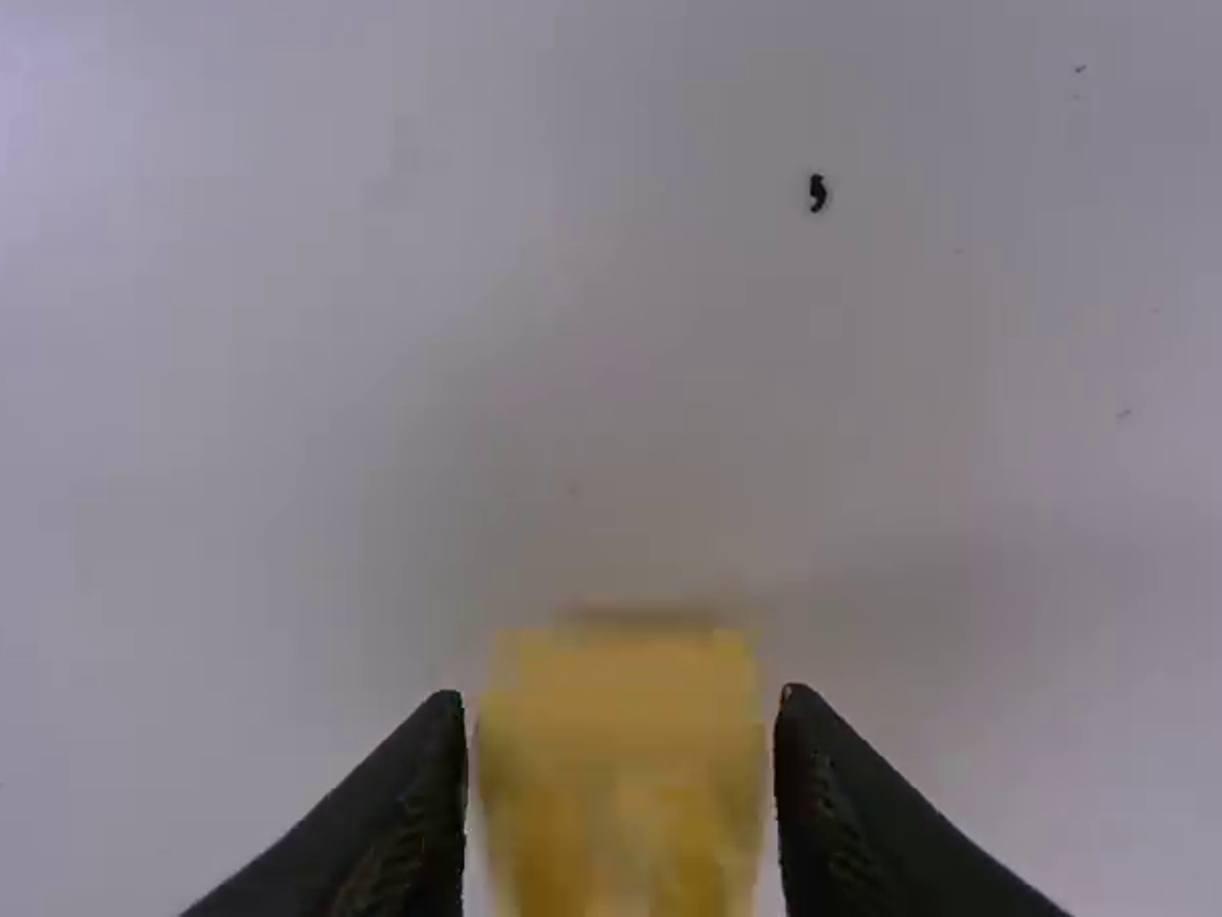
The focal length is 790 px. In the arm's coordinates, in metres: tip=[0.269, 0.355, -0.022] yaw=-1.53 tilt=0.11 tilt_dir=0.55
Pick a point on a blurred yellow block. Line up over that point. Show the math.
Blurred yellow block: at (622, 775)
Spot straight below the gripper: (625, 732)
Gap right in the picture: about 0.000 m
Gap up in the picture: about 0.006 m, after correcting for the viewing angle (in raw pixels, the point is below the landing spot)
Picture right, in the arm's axes = (cos(yaw), sin(yaw)) = (cos(-1.53), sin(-1.53)) = (0.041, -0.999)
Picture up, in the arm's axes = (-sin(yaw), cos(yaw)) = (0.999, 0.041)
Move = gap right * picture right + gap up * picture up = 0.000 * (0.041, -0.999) + 0.006 * (0.999, 0.041) = (0.006, 0.000) m
Target = tip + move = (0.269, 0.355) + (0.006, 0.000) = (0.275, 0.355) m
Length of the move = sqrt(0.006^2 + 0.000^2) = 0.006 m
Lined up before the move (within 0.02 m)? 0.006 < 0.02, so yes
